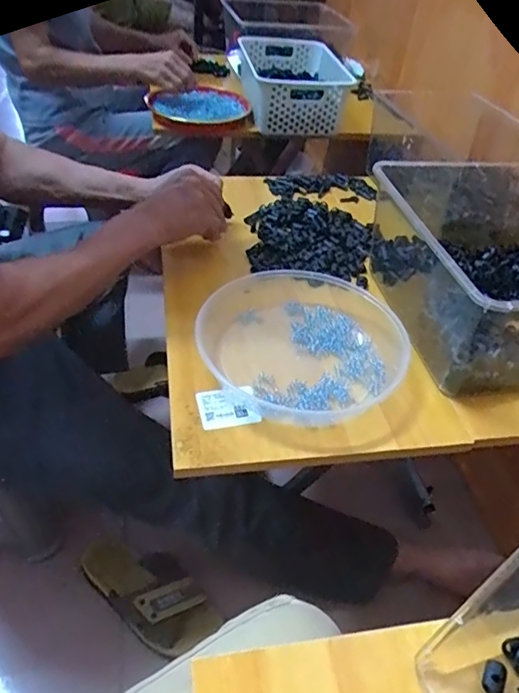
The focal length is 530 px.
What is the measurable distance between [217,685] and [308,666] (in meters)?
0.06

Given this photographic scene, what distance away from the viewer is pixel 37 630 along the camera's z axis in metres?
0.91

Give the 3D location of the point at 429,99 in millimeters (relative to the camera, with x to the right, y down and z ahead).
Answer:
(392, -567, 1209)

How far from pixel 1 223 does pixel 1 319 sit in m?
0.67

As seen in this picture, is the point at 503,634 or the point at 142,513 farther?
the point at 142,513

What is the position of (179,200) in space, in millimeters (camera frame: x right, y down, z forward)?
(-104, -190, 685)

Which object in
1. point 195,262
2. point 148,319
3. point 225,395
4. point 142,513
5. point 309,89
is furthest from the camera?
point 148,319

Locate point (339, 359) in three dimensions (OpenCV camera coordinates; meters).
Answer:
(0.092, 0.015, 0.604)

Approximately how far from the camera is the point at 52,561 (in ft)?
2.91

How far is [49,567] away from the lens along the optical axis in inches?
34.90

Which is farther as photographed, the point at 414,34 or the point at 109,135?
the point at 109,135

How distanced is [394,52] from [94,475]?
1233 mm

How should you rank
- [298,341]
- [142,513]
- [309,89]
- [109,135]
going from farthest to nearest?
[109,135] > [309,89] > [142,513] > [298,341]

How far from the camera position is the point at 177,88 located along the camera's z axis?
3.848 feet

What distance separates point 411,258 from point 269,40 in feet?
3.08

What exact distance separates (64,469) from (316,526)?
423mm

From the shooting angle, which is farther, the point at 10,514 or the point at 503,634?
the point at 10,514

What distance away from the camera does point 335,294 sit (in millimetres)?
715

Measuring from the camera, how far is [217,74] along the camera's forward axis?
1546mm

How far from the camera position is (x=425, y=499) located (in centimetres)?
98.8

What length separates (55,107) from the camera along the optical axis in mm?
1223

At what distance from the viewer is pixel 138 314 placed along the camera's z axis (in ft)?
3.99

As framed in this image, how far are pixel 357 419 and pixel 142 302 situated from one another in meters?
0.79
